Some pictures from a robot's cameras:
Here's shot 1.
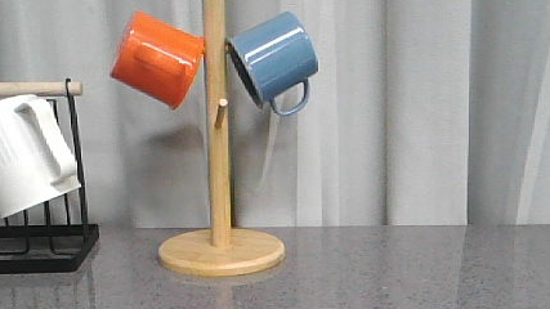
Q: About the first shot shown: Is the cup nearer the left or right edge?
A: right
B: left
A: B
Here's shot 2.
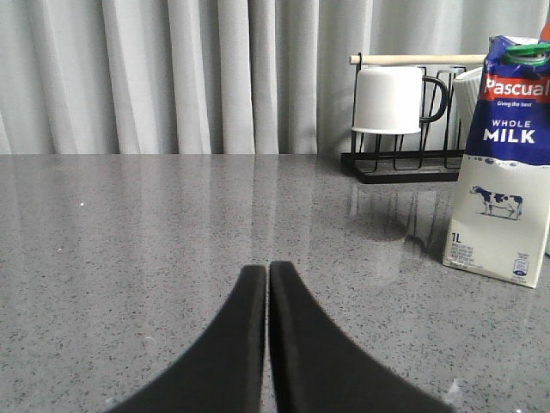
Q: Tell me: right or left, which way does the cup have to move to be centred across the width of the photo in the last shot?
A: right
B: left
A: B
